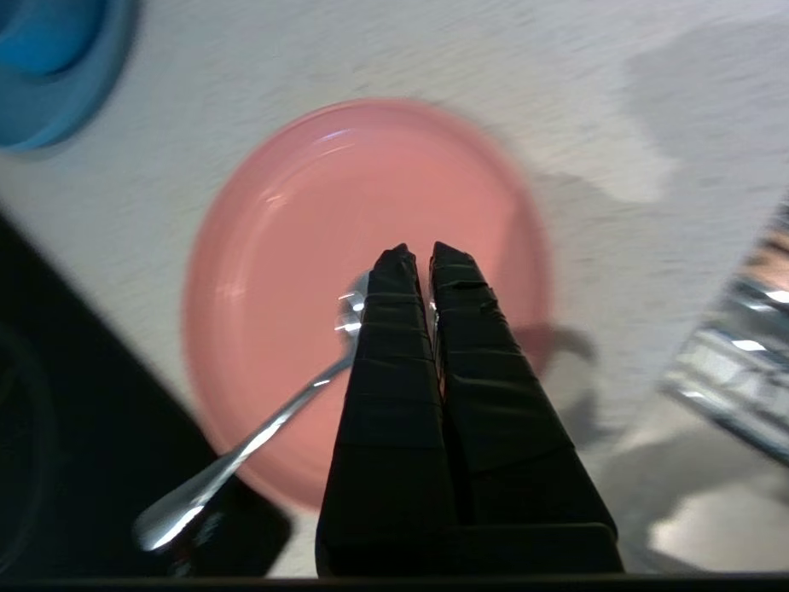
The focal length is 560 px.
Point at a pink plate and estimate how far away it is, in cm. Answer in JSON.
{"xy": [301, 233], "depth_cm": 31.0}
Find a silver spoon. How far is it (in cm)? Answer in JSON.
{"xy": [249, 442], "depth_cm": 29.6}
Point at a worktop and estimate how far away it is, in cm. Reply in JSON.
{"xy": [589, 29], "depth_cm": 26.4}
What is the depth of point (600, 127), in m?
0.255
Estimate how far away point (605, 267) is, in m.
0.243
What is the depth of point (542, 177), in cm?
26.1
